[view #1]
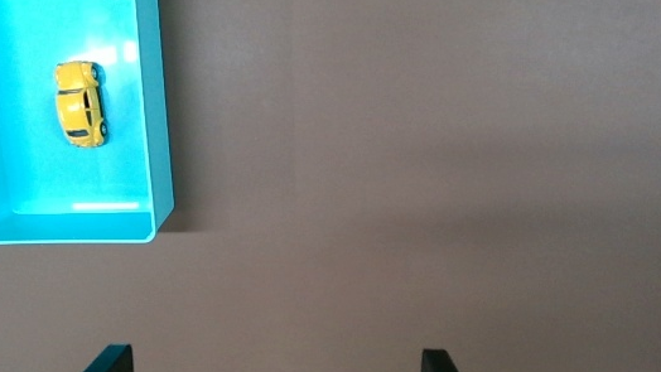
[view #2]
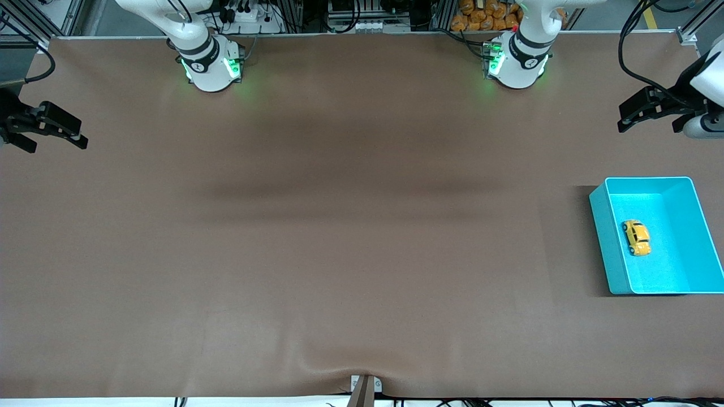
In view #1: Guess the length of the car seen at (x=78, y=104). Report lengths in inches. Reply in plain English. Roughly 4.0 inches at its longest.
